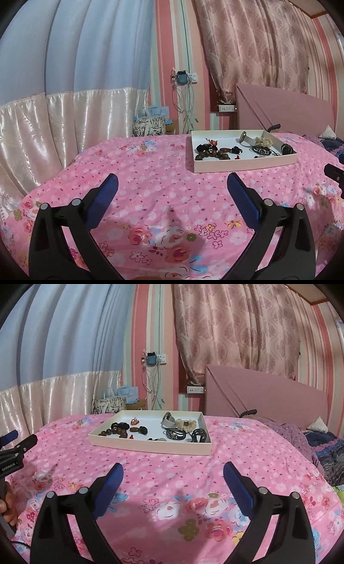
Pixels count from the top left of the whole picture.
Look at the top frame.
- depth to the watch @ (245,138): 0.436 m
- the shallow white tray @ (241,167) camera depth: 0.293 m
- farther-by the cream scrunchie @ (266,141) vs the surface at (227,214): 0.213 m
- the pink bedspread @ (140,172) z distance from camera: 0.313 m
- viewer distance to the patterned bag @ (149,127): 0.803 m
